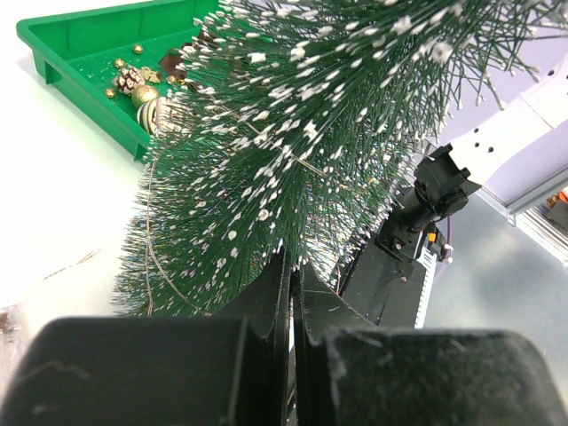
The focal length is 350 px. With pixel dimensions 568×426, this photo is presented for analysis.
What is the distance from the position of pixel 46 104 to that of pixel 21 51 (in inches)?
3.73

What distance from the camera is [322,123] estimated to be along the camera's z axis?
4.45 inches

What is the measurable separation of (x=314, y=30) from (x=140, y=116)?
353 mm

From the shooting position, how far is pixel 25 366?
0.032m

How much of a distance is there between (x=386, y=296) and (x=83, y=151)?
43.9cm

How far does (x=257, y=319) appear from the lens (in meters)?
0.075

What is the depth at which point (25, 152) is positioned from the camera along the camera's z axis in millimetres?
378

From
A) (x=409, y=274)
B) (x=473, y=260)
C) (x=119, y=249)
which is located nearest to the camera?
(x=119, y=249)

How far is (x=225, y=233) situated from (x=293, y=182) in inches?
1.60

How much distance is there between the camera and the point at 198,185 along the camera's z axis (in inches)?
5.87

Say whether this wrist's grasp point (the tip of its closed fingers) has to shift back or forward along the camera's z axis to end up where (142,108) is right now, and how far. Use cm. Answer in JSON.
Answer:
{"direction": "forward", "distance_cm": 25.5}

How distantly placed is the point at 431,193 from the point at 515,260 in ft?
1.153

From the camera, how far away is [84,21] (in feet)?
1.489

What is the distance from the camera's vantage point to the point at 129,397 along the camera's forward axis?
3.0cm

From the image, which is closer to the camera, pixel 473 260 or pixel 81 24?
pixel 81 24

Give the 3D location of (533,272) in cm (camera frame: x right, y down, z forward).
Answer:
(52.0, 12.6, 72.6)

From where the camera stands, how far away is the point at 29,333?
0.293 m

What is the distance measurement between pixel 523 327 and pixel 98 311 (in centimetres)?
66.4

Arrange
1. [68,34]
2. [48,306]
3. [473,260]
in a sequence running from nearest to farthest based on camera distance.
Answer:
[48,306]
[68,34]
[473,260]

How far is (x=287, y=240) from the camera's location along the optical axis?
0.458 ft

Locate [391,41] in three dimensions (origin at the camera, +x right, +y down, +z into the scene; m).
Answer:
(0.029, -0.048, 0.095)

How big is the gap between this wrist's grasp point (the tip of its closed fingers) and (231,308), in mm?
67

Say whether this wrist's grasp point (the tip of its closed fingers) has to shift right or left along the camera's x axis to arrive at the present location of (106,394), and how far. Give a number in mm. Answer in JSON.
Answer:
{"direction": "left", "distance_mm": 17}

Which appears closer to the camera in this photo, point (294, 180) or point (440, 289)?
point (294, 180)

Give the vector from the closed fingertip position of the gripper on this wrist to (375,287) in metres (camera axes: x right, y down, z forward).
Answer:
(0.125, 0.088, 0.348)

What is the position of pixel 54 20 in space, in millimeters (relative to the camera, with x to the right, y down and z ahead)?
(-287, -237, 421)
